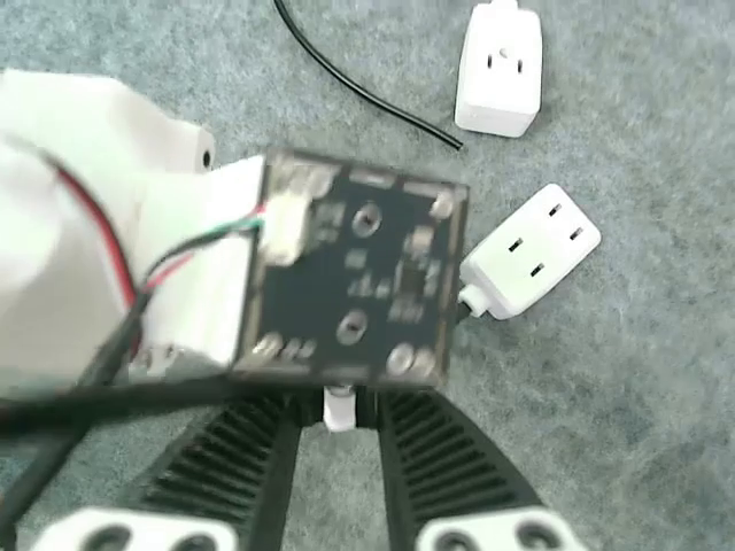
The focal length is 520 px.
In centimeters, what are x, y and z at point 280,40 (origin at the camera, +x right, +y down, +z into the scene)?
(-4.0, -11.4, 26.0)

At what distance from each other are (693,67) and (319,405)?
0.809ft

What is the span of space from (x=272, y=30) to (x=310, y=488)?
21.5 cm

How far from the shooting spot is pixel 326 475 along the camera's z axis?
214 mm

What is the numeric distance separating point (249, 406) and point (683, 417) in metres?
0.192

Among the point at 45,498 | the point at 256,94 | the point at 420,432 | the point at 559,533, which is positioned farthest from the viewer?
the point at 256,94

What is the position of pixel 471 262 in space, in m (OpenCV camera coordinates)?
(0.044, -0.003, 0.210)

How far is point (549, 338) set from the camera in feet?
0.735

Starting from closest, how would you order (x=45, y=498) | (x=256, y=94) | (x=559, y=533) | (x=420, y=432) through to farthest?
(x=559, y=533), (x=420, y=432), (x=45, y=498), (x=256, y=94)

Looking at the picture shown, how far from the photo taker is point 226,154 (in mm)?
243

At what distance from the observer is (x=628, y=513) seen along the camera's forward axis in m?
0.206

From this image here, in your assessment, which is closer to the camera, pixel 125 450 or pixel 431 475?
pixel 431 475

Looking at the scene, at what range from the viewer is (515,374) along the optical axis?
0.725ft

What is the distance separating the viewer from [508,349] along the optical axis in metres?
0.224

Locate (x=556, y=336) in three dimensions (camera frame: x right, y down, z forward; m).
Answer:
(0.083, 0.029, 0.224)

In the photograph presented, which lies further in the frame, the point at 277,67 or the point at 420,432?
the point at 277,67

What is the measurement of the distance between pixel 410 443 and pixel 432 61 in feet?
0.701

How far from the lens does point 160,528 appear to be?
72mm

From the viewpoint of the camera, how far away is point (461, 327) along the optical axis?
226 mm

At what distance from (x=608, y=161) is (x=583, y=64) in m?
0.048

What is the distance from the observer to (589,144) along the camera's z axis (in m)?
0.247

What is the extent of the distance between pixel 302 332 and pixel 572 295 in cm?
17.1

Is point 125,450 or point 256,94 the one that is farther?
point 256,94
